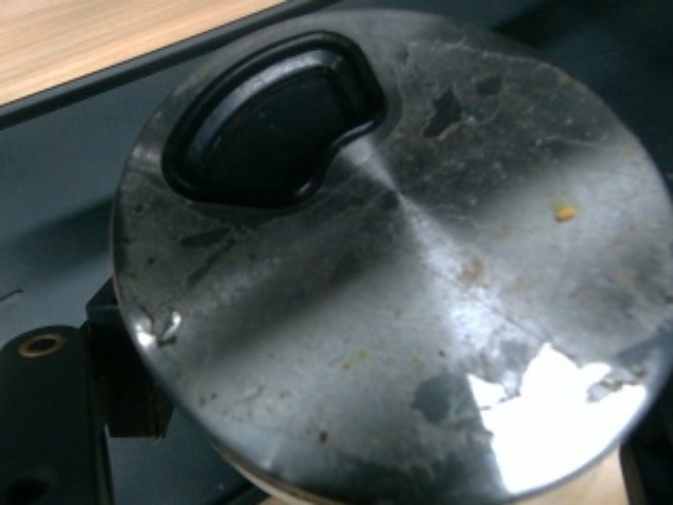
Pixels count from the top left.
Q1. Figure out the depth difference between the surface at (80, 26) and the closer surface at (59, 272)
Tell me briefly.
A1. Close to 8.7 cm.

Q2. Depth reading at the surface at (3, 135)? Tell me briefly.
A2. 21.9 cm, roughly.

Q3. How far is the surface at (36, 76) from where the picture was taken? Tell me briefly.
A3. Maybe 25.7 cm.

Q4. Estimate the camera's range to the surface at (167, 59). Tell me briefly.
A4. Looks like 25.3 cm.

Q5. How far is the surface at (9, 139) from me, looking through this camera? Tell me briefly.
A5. Estimated at 21.8 cm.

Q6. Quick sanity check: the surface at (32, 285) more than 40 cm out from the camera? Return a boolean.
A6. False

